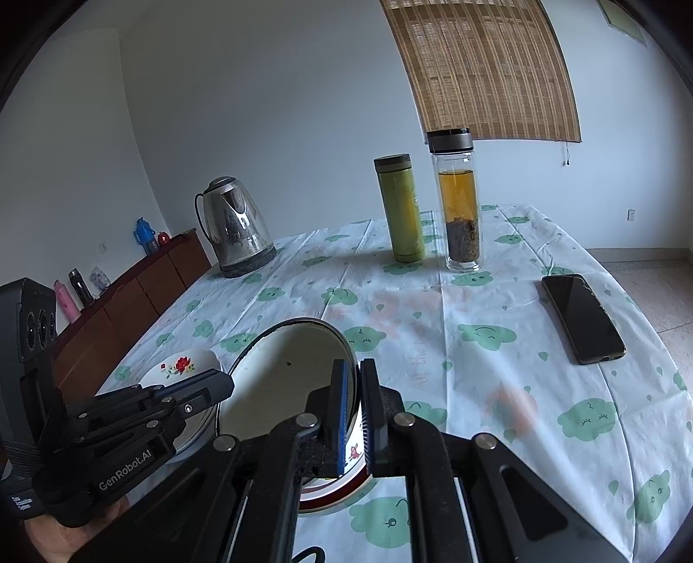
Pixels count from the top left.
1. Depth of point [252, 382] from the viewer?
Looks like 17.0 cm.
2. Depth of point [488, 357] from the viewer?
Looks like 24.3 cm.
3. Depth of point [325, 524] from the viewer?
Looks like 15.0 cm.
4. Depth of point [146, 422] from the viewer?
Looks like 9.4 cm.
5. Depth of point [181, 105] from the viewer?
Looks like 148.1 cm.
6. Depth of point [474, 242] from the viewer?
Looks like 36.6 cm.
